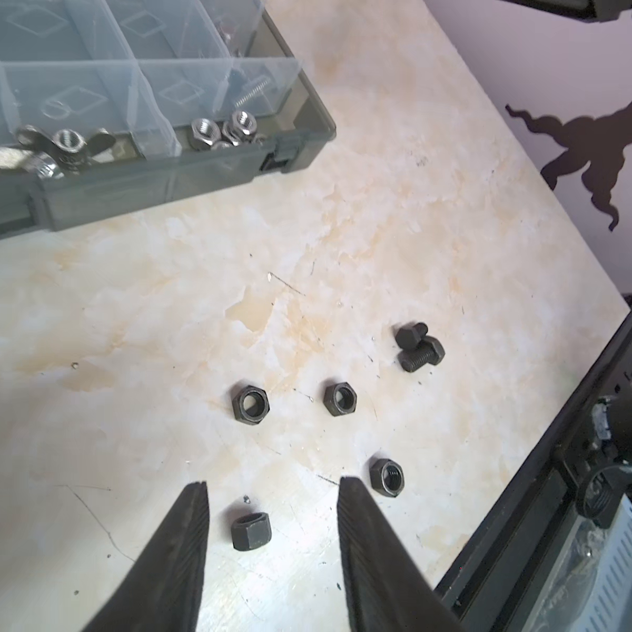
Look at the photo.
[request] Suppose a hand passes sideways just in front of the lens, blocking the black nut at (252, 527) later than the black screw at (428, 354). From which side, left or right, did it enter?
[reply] right
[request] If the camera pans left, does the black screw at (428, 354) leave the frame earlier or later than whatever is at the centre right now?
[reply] earlier
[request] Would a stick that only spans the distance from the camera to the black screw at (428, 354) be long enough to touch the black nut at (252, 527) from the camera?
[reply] yes
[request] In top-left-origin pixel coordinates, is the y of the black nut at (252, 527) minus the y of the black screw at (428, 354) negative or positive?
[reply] positive
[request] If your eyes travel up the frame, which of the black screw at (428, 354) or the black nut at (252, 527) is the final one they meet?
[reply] the black screw
